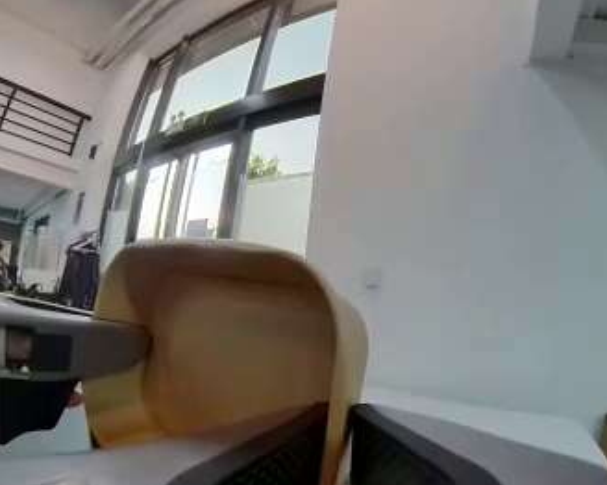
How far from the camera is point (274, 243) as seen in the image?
2.010 m

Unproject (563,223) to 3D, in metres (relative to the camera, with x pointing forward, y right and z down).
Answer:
(0.847, 1.038, -0.106)

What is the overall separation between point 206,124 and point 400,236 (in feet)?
7.283

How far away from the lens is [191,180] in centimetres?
266.0

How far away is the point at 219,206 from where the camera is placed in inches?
91.17

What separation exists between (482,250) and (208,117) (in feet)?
8.529

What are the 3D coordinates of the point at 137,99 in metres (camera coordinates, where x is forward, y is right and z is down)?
(3.966, -2.611, -2.242)

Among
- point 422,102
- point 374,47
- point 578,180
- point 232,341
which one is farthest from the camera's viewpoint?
point 374,47

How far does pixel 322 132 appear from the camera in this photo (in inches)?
60.62

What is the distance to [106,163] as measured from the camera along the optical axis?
3741mm

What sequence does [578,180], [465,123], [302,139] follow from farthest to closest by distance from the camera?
1. [302,139]
2. [465,123]
3. [578,180]

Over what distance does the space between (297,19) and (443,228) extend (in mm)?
2633

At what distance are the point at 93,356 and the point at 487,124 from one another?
147.7 cm

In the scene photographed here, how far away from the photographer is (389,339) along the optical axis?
1.139 meters

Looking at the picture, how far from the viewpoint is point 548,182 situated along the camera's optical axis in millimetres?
904

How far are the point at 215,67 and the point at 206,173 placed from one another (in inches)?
54.95

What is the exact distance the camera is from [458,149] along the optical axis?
3.736 ft

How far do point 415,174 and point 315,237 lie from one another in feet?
1.902

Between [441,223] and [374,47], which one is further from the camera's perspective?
[374,47]

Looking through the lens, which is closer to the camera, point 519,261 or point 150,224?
point 519,261

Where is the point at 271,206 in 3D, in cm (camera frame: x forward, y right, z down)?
(210.3, -24.2, -26.9)

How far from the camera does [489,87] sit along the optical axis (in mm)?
1102

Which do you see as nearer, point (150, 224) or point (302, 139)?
point (302, 139)
